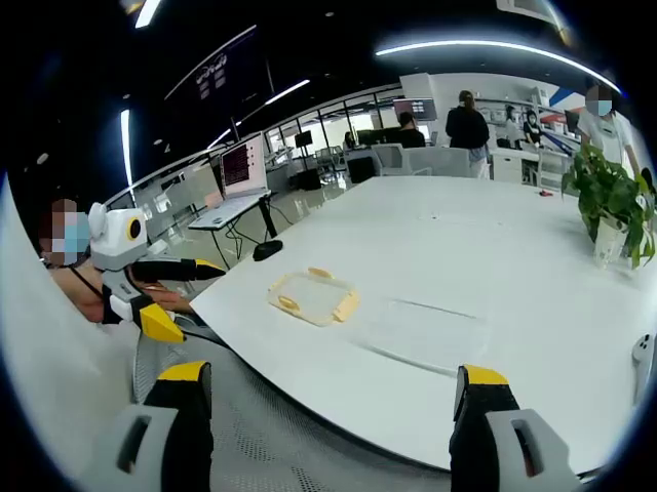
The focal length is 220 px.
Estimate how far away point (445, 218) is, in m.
0.575
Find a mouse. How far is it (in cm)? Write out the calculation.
Pixel: (268, 248)
Edges: (253, 257), (279, 241)
Apparent size = sqrt((279 - 253)^2 + (257 - 241)^2) = 31 px
True size ≈ 9.5 cm
Distance = focal length * true size / apparent size = 220 * 9.5 / 31 = 67.4 cm
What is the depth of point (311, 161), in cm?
497.2
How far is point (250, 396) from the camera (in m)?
0.247
